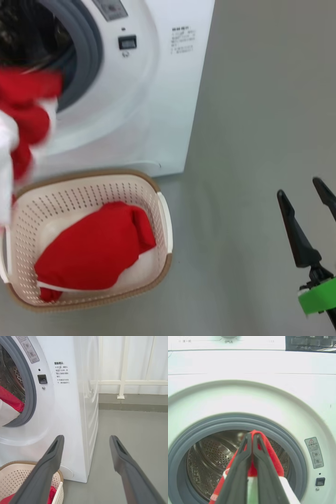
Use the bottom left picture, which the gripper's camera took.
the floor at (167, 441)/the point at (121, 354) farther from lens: the point at (121, 354)
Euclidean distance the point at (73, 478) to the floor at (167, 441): 601 millimetres
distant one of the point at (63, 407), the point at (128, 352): the point at (128, 352)
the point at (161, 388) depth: 1131 millimetres
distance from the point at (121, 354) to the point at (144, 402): 459 millimetres
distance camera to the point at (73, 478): 476 millimetres
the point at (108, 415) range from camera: 998 millimetres
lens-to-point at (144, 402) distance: 1036 millimetres
